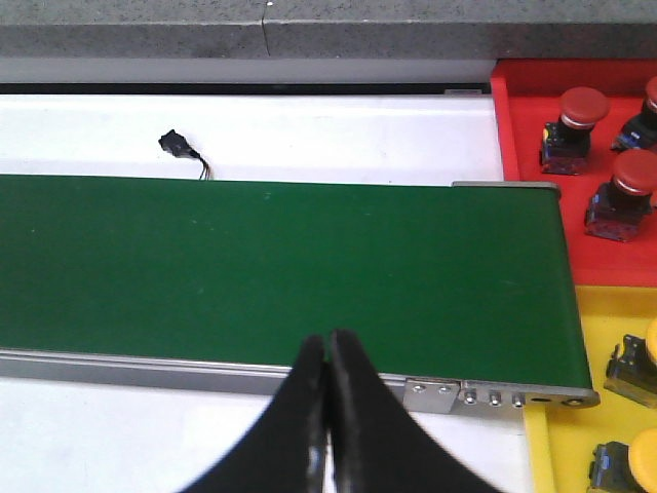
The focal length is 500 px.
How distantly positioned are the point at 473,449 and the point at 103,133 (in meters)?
0.469

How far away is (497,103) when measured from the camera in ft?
1.562

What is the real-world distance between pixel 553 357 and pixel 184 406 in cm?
26.1

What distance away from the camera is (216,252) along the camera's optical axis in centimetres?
37.4

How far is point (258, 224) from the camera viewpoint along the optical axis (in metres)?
0.384

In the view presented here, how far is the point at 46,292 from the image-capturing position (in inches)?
14.28

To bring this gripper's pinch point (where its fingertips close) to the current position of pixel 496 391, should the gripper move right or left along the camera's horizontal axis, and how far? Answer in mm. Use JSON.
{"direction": "right", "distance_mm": 98}

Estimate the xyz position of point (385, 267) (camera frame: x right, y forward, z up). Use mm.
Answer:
(38, 355, -23)

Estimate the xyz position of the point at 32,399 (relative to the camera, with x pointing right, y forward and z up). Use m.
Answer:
(-0.229, 0.387, -0.125)

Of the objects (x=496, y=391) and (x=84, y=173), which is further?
(x=84, y=173)

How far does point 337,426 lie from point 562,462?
0.309 metres

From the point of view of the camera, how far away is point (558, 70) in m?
0.484

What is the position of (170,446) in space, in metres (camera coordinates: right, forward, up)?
(-0.115, 0.362, -0.150)

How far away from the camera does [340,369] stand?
3.70 inches

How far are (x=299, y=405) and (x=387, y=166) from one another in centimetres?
41.9

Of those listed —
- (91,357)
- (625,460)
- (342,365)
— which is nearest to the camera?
(342,365)

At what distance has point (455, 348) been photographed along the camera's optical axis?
0.318 m

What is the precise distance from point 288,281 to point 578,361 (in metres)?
0.192

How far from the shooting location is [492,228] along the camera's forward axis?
36.3cm

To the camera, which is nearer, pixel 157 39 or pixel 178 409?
pixel 178 409

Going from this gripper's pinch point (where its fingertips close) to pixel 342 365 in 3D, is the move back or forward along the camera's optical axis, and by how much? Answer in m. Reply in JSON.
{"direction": "back", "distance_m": 0.022}

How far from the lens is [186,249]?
377 millimetres

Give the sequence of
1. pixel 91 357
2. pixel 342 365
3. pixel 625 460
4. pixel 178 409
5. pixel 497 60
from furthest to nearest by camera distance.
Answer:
pixel 497 60 → pixel 178 409 → pixel 91 357 → pixel 625 460 → pixel 342 365

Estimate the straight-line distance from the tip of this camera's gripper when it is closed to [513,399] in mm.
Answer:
227

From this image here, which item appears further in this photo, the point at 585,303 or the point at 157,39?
the point at 157,39

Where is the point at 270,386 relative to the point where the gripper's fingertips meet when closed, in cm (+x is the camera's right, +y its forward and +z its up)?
(-4.4, 23.6, -7.4)

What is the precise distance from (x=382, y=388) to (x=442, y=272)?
0.269 m
